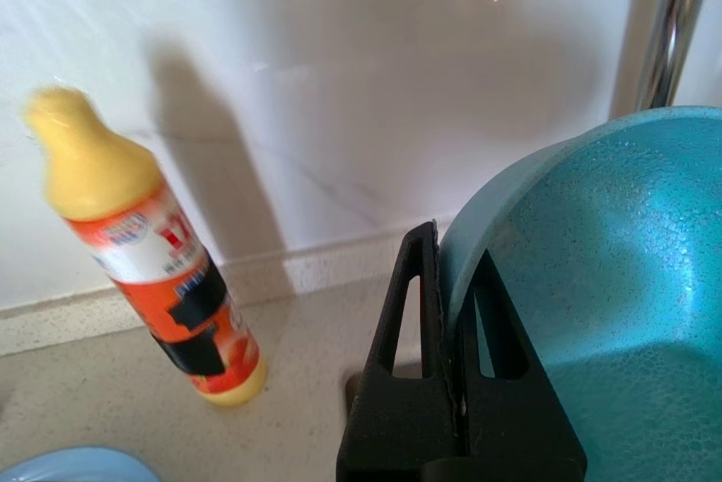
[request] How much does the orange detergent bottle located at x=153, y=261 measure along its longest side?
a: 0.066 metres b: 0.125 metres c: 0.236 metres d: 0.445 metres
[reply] c
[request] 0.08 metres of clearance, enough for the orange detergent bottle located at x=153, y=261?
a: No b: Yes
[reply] b
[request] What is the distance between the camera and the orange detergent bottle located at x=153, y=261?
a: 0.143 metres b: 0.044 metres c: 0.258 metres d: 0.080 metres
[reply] c
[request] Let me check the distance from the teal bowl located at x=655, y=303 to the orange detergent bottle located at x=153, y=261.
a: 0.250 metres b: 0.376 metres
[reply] a
